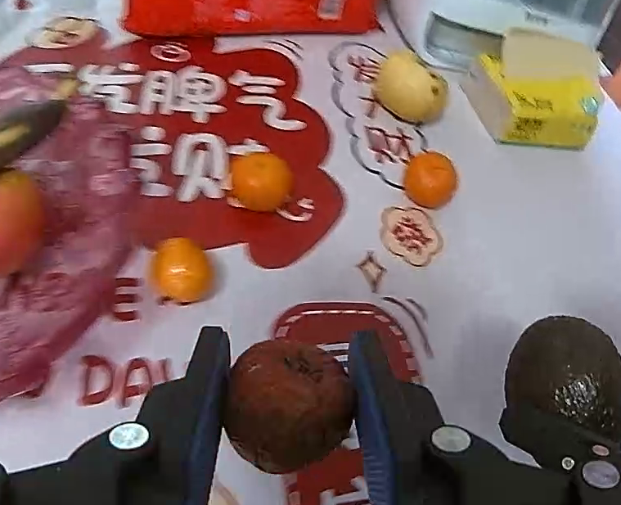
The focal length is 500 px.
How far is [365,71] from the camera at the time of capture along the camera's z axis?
508 millimetres

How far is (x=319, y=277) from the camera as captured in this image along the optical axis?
34.8 centimetres

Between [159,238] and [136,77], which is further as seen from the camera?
[136,77]

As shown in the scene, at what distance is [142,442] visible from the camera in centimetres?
7.8

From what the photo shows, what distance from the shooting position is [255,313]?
320mm

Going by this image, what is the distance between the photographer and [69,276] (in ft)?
0.891

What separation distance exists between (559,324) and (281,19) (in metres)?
0.428

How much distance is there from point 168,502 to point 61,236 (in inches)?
10.59

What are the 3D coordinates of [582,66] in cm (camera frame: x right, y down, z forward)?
(30.5, -19.9, 47.3)

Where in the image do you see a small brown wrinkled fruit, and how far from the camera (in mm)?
(289, 417), 103 mm

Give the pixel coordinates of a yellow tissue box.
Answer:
(538,101)

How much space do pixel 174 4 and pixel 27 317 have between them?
332 millimetres

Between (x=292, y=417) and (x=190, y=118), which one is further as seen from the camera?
(x=190, y=118)

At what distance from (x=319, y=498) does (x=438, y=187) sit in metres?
0.243

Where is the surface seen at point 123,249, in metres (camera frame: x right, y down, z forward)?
(-0.095, -0.001, 0.245)

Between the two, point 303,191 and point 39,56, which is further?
point 39,56

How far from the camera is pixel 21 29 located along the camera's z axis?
1.461 feet

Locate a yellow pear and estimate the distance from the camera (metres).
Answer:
(411, 86), 0.428 metres

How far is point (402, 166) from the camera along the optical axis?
17.00 inches

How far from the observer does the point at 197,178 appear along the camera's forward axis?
0.375m
